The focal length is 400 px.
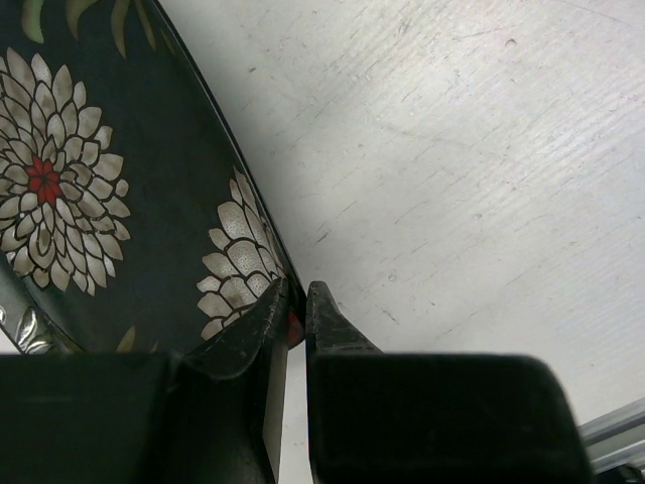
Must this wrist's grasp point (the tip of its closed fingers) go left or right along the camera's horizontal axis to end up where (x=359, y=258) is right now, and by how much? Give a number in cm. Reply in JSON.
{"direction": "right", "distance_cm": 3.0}

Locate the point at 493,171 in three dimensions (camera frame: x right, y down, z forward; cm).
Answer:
(8.7, -3.6, 19.2)

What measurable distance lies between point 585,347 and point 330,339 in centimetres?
18.6

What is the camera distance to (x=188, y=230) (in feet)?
0.588

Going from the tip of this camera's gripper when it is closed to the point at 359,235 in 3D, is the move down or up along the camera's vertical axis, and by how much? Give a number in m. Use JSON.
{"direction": "up", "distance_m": 0.022}

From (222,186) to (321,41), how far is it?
90 mm

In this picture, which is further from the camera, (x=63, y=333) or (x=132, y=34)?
(x=63, y=333)

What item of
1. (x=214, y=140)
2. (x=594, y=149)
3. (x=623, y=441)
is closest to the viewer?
(x=214, y=140)

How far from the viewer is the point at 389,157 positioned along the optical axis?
0.201 meters

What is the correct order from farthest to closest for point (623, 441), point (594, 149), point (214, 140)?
point (623, 441)
point (594, 149)
point (214, 140)

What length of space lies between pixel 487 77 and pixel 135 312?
21.0 cm

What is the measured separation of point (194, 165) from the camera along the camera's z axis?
0.546 ft

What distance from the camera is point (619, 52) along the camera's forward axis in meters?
0.167

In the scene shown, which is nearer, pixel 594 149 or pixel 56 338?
pixel 594 149

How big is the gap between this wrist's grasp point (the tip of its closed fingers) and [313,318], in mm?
46

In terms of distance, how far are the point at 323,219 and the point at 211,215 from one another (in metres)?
0.069

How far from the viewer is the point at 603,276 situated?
195 mm

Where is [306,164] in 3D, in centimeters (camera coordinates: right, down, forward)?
(-0.4, -4.3, 21.1)

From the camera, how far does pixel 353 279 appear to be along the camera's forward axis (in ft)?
0.738

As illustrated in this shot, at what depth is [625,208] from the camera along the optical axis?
184 millimetres

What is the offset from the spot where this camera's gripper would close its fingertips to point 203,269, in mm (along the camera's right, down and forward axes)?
(-46, -6, 32)

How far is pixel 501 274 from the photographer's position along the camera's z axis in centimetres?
20.6

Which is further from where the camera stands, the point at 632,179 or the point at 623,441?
the point at 623,441

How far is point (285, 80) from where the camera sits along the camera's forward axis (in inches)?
7.88

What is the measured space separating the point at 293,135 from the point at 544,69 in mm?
120

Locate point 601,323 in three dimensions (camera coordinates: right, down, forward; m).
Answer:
(0.148, 0.040, 0.202)
